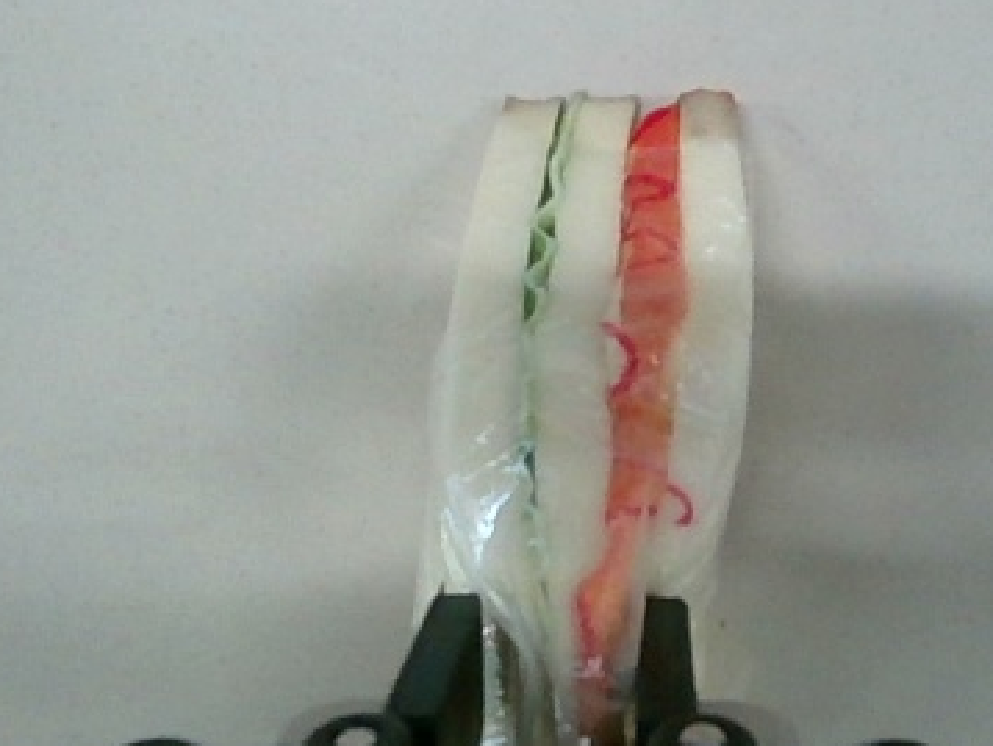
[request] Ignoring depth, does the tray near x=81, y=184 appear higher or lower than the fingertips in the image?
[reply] higher
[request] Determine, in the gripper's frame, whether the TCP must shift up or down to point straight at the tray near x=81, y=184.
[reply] up
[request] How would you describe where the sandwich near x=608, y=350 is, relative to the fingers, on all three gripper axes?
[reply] 0.007 m right, 0.044 m up, 0.014 m forward
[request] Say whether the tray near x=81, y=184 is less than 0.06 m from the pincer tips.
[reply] no
